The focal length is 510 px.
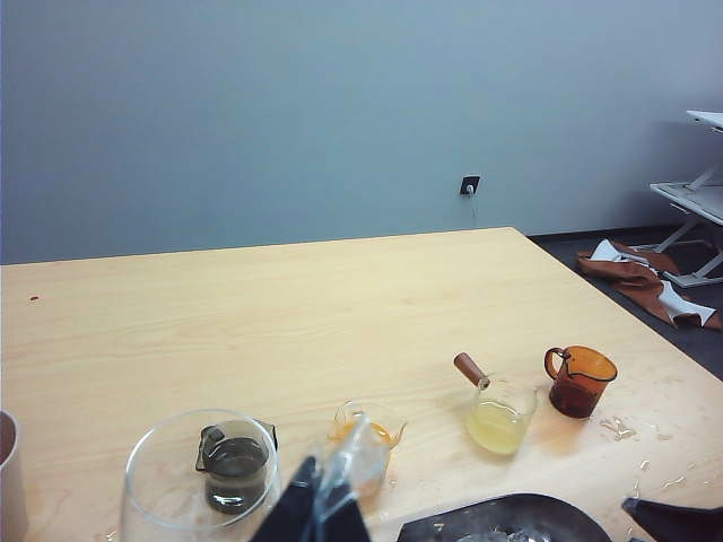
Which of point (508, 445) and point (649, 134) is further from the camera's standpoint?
point (649, 134)

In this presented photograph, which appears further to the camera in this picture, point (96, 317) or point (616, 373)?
point (96, 317)

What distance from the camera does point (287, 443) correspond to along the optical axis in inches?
19.41

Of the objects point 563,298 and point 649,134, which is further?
point 649,134

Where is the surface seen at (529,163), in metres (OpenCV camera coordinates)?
(0.779, -0.539, 2.534)

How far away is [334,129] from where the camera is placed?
6.480 feet

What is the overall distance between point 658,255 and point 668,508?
2.952 m

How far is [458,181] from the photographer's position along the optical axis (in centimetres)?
240.6

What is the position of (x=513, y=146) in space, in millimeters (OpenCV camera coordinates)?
(674, -598, 2435)

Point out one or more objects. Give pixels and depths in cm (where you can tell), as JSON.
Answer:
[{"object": "pale-yellow beaker", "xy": [502, 417]}, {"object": "amber cup", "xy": [578, 382], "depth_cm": 56.0}]

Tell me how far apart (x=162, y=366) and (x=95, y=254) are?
1467mm

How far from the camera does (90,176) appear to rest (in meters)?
1.665

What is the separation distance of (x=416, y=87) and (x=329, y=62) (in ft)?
1.295

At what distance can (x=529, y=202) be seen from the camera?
2.688 metres

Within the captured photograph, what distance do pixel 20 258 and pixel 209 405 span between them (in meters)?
1.562

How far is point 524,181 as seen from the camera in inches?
101.89

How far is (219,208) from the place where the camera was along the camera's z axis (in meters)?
1.924

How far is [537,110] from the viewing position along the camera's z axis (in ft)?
7.773
